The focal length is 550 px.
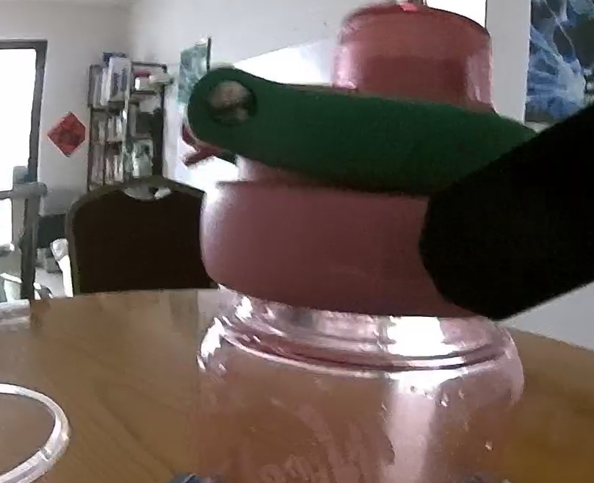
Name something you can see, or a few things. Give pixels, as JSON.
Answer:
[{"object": "cap", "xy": [409, 56]}, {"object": "clear pink bottle", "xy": [357, 423]}]

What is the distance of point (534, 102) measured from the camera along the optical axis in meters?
1.392

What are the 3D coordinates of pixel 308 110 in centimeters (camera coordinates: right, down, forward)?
(0.1, -2.0, 8.4)

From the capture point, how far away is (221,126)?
0.086 meters

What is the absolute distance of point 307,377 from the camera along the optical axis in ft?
0.299

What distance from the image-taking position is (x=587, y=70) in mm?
1238

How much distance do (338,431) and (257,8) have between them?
2987 millimetres

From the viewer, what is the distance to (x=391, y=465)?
91mm

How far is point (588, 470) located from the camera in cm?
28.8

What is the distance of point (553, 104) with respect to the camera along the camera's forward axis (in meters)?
1.338

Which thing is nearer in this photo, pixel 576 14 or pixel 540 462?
pixel 540 462

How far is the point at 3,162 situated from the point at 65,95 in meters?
0.764

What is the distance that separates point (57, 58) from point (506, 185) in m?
4.997

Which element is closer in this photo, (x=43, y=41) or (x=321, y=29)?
(x=321, y=29)

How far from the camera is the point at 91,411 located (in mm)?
346

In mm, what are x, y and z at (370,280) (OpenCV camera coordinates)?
(11, 6, 85)

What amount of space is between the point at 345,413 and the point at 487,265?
3.5 centimetres

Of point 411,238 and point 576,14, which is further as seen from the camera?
point 576,14
